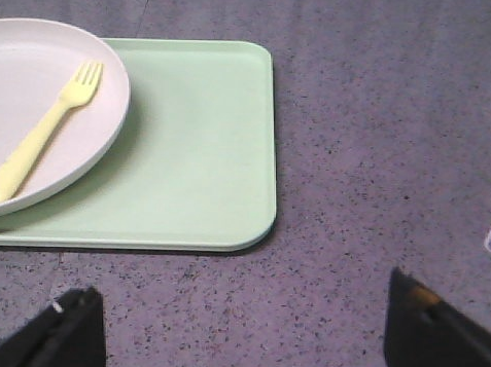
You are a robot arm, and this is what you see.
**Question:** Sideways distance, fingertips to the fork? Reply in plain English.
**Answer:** The side offset from the fingertips to the fork works out to 17.2 cm left.

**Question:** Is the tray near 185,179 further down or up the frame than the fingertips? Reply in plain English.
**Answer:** The tray near 185,179 is further up in the frame.

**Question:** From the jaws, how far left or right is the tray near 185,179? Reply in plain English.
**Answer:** The lateral move that lines the hand up with the tray near 185,179 is 3.9 cm left.

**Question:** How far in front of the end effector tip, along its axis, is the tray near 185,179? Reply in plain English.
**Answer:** The remaining forward travel before the fingers are even with the tray near 185,179 is 25.7 cm.

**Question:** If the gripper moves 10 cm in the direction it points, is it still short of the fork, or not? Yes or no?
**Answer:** Yes.

